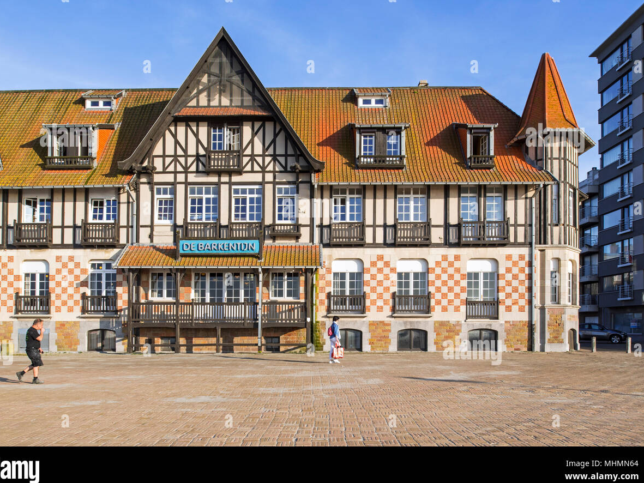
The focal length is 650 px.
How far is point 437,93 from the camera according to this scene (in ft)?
119

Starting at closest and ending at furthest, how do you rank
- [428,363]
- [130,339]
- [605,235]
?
[428,363] < [130,339] < [605,235]

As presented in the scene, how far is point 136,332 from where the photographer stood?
102ft

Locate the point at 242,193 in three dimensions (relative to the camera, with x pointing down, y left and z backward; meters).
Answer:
(-2.34, 3.90, -31.71)

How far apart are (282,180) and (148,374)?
1339 centimetres

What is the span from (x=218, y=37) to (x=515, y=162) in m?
15.8

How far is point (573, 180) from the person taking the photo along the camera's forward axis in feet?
109

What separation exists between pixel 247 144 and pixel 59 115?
11025 mm

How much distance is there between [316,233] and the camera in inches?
1246

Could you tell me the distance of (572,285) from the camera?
33.2 meters

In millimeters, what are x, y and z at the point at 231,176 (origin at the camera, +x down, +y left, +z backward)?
(-3155, 4420, -31601)

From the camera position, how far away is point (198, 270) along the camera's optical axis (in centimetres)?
3119

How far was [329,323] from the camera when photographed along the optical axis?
103 ft

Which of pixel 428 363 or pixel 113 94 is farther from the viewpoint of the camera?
pixel 113 94

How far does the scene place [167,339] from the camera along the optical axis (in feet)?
102

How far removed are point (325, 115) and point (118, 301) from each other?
14.5 metres

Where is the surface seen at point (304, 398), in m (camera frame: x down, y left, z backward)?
(3.62, 0.40, -15.00)

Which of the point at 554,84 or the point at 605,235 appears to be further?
the point at 605,235

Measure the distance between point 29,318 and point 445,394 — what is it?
23313 mm

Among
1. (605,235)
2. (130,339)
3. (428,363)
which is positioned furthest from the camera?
(605,235)

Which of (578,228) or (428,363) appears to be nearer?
(428,363)

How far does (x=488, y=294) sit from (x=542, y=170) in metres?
6.62

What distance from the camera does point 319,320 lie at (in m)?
31.3
